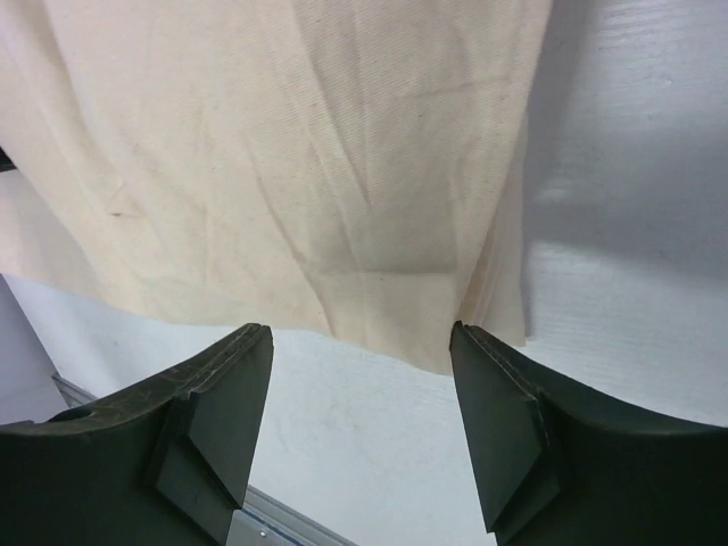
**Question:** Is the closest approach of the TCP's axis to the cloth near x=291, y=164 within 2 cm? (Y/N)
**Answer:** N

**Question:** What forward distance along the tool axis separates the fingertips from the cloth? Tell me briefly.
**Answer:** 4.3 cm in the pointing direction.

